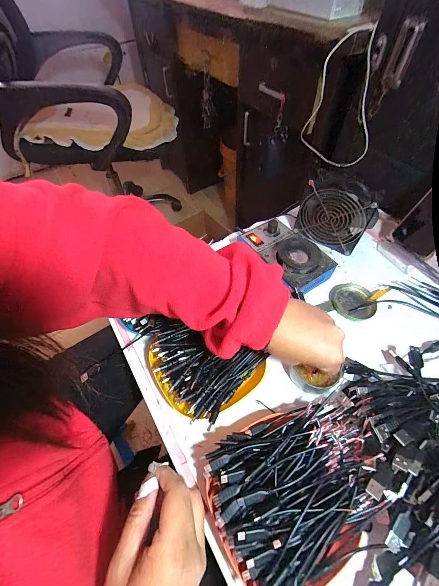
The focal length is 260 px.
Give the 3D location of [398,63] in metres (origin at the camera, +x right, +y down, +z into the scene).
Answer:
(0.298, -0.381, 0.438)

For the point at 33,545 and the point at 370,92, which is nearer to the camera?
the point at 33,545

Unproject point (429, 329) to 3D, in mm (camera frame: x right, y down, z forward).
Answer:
(320, 56, 401)

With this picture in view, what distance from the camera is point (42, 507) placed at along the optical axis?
207mm

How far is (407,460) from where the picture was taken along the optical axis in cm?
24.9

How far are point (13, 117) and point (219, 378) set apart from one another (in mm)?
963

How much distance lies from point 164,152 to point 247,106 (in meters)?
0.551

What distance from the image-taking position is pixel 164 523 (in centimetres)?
20.6

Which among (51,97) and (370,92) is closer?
(370,92)

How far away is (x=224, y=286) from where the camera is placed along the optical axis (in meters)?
0.267

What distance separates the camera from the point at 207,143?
114.8cm

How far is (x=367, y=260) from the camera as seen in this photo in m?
0.495

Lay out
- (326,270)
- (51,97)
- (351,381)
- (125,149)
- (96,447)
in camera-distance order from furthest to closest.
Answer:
(125,149) → (51,97) → (326,270) → (351,381) → (96,447)

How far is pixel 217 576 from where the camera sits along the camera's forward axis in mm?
356

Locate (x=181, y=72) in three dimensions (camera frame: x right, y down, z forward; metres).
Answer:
(-0.147, -0.858, 1.027)

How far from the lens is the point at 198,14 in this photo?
742 mm

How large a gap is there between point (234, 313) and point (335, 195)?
31.6cm

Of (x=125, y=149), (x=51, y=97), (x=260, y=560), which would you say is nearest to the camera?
(x=260, y=560)

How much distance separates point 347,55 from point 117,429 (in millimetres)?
1026

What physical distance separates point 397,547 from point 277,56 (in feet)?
2.733

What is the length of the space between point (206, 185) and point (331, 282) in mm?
1139

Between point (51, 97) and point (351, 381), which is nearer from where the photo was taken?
point (351, 381)

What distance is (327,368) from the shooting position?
268 millimetres
